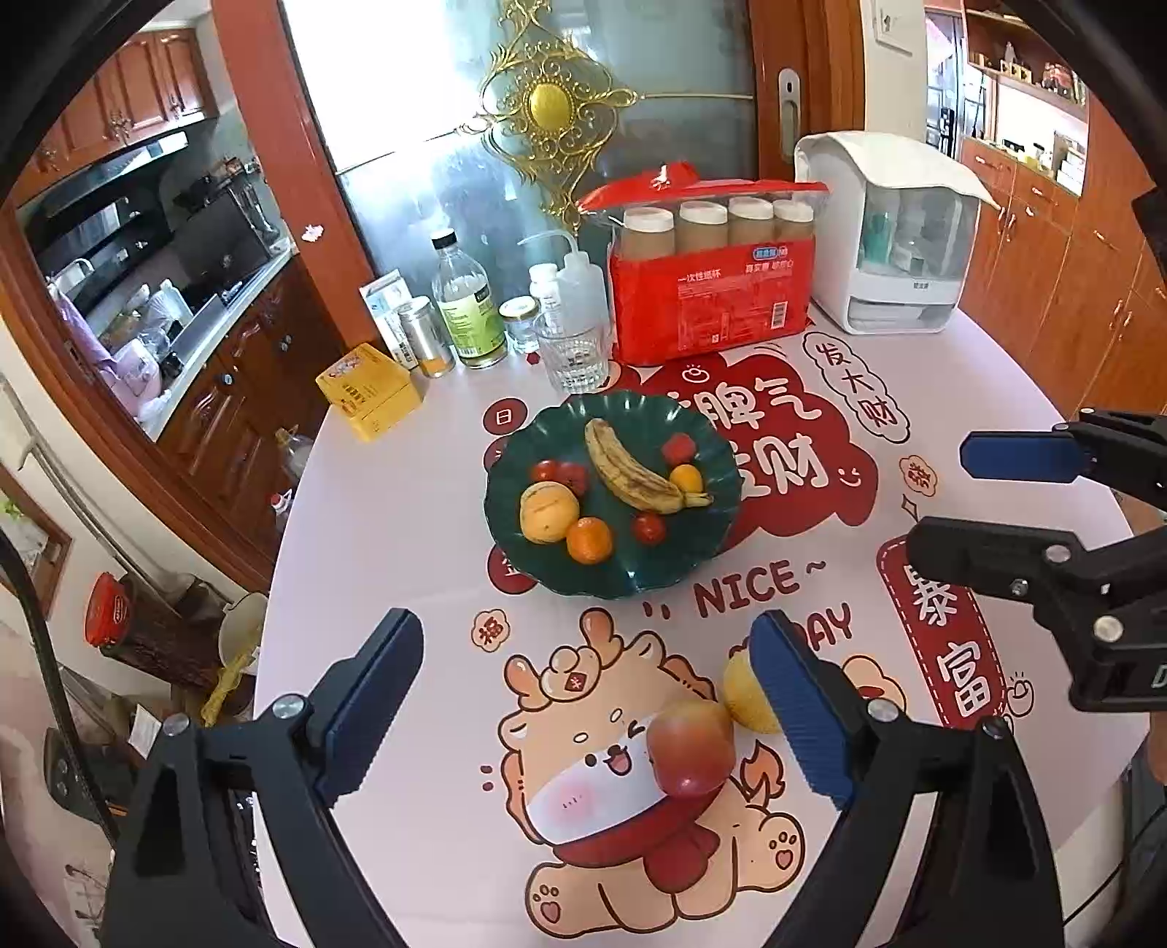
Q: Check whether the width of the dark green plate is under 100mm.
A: no
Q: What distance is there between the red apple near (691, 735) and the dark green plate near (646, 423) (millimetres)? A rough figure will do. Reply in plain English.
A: Roughly 315mm in a straight line.
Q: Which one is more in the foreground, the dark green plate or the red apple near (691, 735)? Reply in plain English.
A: The red apple is closer to the camera.
